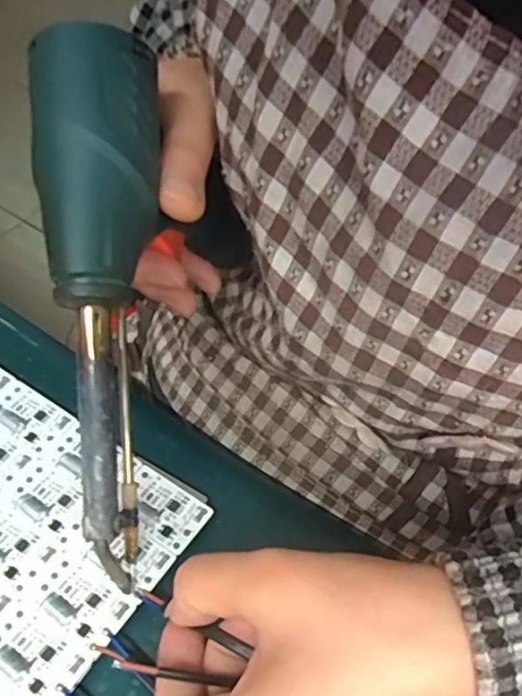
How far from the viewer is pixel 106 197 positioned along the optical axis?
0.209 meters

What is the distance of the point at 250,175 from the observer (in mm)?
232

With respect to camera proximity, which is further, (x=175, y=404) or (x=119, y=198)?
(x=175, y=404)

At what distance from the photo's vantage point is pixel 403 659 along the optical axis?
151 millimetres

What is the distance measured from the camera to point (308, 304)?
0.232 m

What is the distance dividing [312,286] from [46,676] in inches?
6.98

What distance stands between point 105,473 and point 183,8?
231 mm

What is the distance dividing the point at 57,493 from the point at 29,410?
0.048 m

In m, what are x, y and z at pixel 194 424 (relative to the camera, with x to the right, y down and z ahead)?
(-0.037, 0.044, 0.330)

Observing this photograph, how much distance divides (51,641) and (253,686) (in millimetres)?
98

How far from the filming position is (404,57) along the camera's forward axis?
0.188m

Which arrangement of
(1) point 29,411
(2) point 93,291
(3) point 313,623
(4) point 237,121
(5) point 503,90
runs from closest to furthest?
1. (3) point 313,623
2. (5) point 503,90
3. (2) point 93,291
4. (4) point 237,121
5. (1) point 29,411

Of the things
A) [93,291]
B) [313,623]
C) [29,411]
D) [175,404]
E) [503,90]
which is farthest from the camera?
[175,404]

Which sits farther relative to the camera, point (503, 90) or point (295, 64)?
point (295, 64)

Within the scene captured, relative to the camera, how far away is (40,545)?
0.773 feet

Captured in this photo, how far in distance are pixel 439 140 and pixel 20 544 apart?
21.1 cm

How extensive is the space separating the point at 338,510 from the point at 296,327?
0.107m

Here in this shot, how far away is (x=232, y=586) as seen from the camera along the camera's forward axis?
0.587ft

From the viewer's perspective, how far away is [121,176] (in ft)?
0.694

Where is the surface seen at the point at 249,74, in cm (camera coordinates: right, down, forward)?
(-0.5, -9.0, 22.9)

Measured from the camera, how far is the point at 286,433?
303 millimetres

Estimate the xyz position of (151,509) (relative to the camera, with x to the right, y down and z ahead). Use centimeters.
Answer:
(-4.8, 7.1, 24.8)
